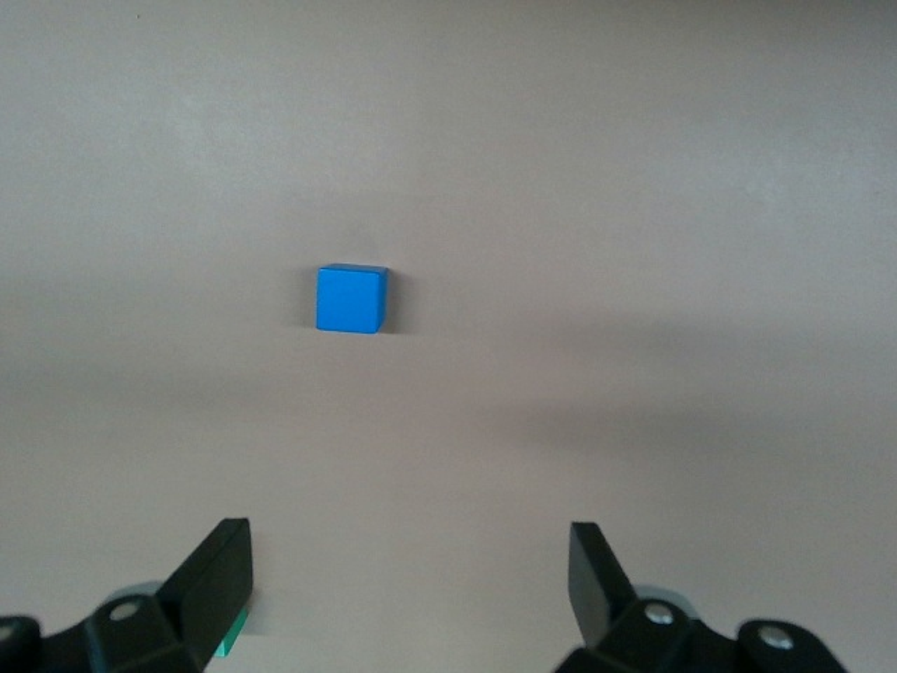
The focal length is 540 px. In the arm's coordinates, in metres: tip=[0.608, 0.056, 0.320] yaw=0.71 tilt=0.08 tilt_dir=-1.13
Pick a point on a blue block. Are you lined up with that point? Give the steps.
Blue block: pixel (351, 288)
Where the gripper would land: (443, 337)
Gap right in the image ≈ -0.070 m
Gap up in the image ≈ 0.049 m
Image right, in the arm's axes = (cos(yaw), sin(yaw)) = (cos(0.71), sin(0.71)) = (0.758, 0.652)
Image up, in the arm's axes = (-sin(yaw), cos(yaw)) = (-0.652, 0.758)
Move = gap right × image right + gap up × image up = -0.070 × (0.758, 0.652) + 0.049 × (-0.652, 0.758) = (-0.085, -0.008) m
New position = tip + move = (0.608, 0.056) + (-0.085, -0.008) = (0.523, 0.048) m
Length of the move = √((-0.085)² + (-0.008)²) = 0.085 m
Lined up (within 0.02 m)? 0.085 ≥ 0.02, so no
